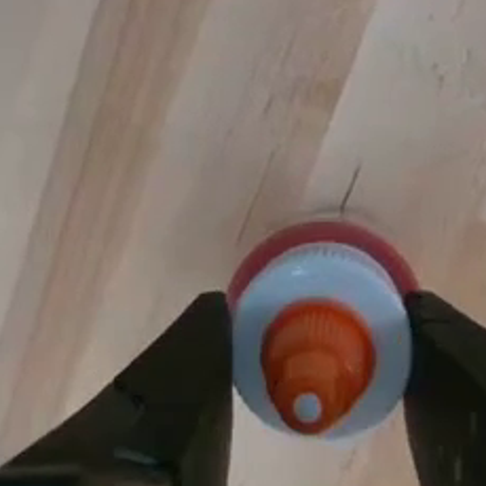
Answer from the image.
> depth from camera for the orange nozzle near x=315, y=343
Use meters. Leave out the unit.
0.09
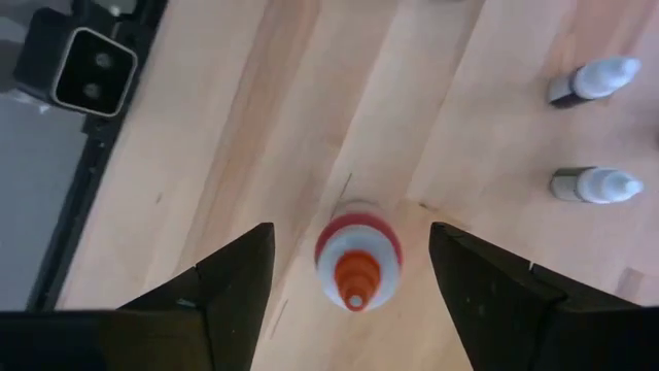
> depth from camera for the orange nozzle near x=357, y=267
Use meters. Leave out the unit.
0.11
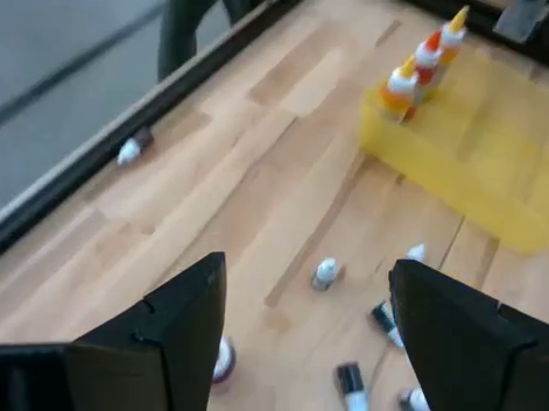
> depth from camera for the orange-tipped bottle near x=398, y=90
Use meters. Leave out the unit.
0.39
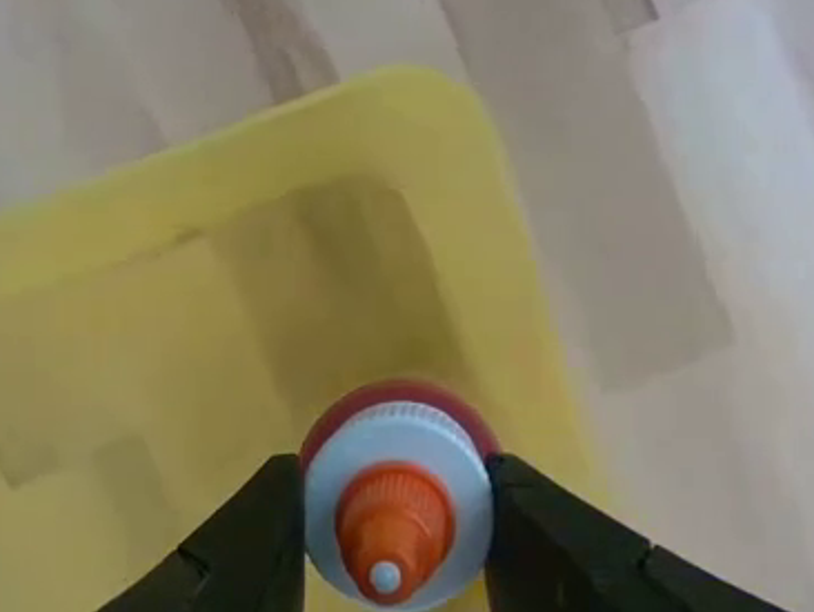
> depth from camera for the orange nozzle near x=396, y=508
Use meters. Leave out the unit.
0.09
